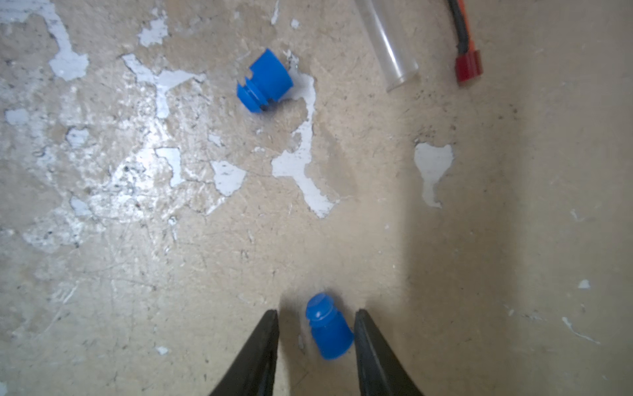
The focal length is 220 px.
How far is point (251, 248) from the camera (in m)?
0.099
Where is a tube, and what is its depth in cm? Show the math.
Pixel: (383, 26)
Edge pixels: (372, 45), (405, 34)
Span in the image = √((405 - 372)² + (45 - 34)²) = 35 px
Real span ≈ 1.6 cm
Distance from the camera = focal length × real span / span in the image = 220 × 1.6 / 35 = 10.1 cm
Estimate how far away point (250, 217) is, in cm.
9.9
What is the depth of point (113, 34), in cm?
9.0
